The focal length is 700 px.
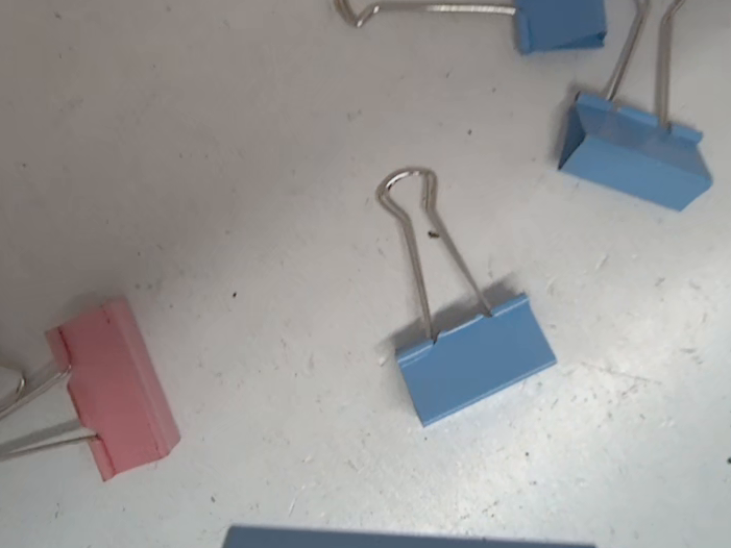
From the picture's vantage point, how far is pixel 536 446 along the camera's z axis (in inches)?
10.18

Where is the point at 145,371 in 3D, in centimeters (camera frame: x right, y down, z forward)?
(-7.2, 3.0, 23.9)

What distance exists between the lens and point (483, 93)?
248 mm

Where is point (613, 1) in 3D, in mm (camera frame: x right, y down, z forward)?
(93, -95, 249)

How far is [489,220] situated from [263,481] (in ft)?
0.38

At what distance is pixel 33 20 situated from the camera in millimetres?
238

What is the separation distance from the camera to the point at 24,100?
240 mm

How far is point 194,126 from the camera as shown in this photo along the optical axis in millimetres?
243

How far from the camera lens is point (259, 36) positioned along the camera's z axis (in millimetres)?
243

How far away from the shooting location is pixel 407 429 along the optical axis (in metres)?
0.26

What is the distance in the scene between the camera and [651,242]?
25.6 centimetres

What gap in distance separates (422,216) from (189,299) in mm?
87

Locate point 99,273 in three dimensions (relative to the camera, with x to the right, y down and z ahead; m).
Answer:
(-0.091, -0.001, 0.245)

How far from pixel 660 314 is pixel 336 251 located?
0.12 m

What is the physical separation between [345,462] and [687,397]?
0.12 m

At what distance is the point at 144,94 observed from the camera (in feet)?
0.79

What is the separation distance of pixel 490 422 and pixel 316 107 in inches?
4.76

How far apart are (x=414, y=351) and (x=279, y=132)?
85 millimetres
